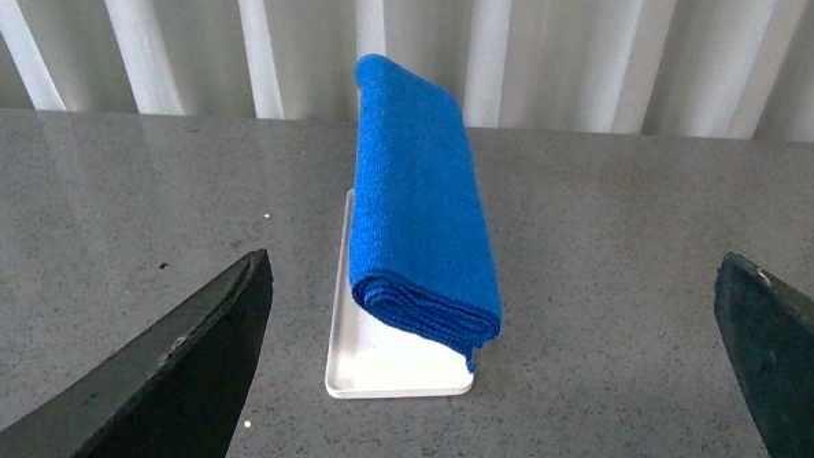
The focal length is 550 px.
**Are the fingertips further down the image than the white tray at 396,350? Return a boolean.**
False.

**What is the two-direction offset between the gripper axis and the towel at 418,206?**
To line the gripper up with the towel at 418,206 in its own frame, it should move 2.1 cm to the left and 13.5 cm down.

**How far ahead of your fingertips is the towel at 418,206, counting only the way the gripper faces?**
About 21.5 cm, forward only.

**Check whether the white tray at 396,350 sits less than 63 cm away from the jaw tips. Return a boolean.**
True

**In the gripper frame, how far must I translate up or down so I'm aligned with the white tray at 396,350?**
In gripper coordinates, the vertical correction needed to align with the white tray at 396,350 is 27.2 cm down.

